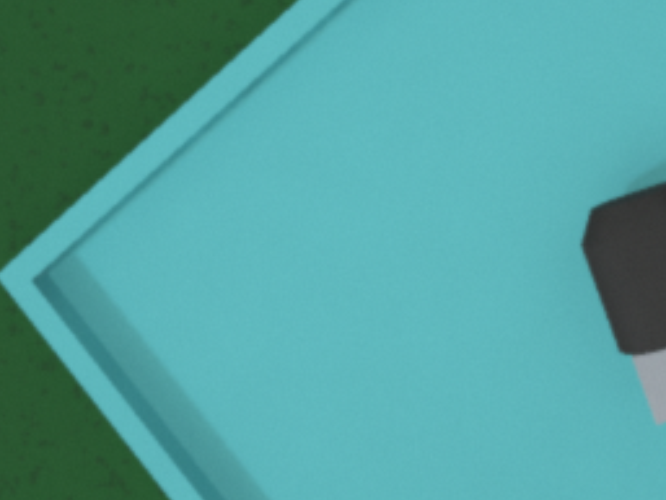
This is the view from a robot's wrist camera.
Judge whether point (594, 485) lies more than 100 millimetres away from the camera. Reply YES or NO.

YES

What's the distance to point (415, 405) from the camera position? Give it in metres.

0.260

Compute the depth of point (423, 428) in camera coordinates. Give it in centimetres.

26.1

